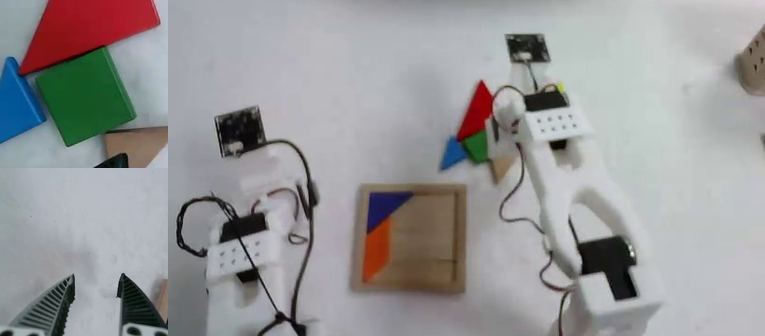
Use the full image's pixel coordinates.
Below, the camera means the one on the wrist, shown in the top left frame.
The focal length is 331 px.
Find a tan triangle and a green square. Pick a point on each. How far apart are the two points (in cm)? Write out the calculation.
Tan triangle: pixel (136, 146), depth ≈ 15.6 cm
Green square: pixel (87, 94), depth ≈ 15.3 cm
Offset in the image plane ≈ 3.3 cm
Depth offset = 15.6 − 15.3 = 0.3 cm
Straight-line distance = √(offset in the image plane² + depth offset²) = √(3.3² + 0.3²) = 3.3 cm
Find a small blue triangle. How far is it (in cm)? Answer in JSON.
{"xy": [12, 104], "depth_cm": 15.5}
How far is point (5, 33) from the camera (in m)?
0.159
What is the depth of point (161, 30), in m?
0.153
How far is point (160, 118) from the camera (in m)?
0.161
